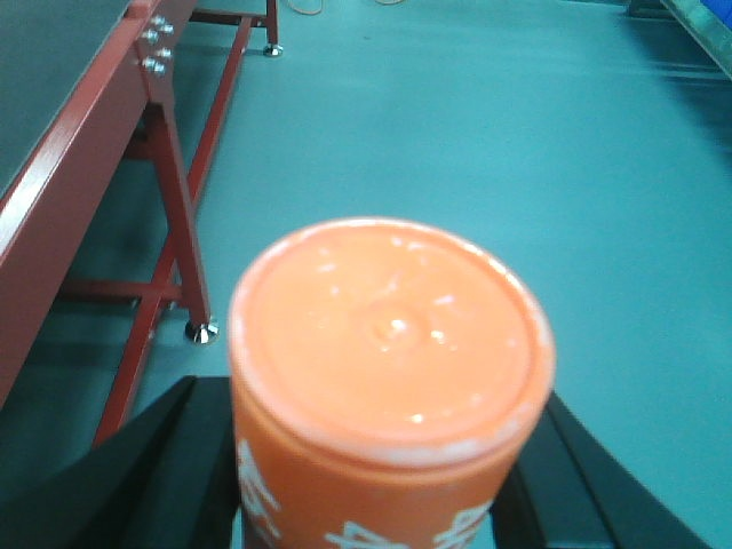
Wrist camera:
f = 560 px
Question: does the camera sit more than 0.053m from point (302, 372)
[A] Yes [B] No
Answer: [A] Yes

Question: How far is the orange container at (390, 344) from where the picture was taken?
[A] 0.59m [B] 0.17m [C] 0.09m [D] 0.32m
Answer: [C] 0.09m

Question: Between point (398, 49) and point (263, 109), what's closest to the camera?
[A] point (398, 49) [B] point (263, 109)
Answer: [B] point (263, 109)

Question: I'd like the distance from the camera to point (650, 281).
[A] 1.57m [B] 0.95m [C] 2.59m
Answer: [A] 1.57m

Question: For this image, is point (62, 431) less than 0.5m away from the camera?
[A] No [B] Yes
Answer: [A] No

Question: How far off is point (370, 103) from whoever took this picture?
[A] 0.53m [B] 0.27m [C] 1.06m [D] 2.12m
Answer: [D] 2.12m

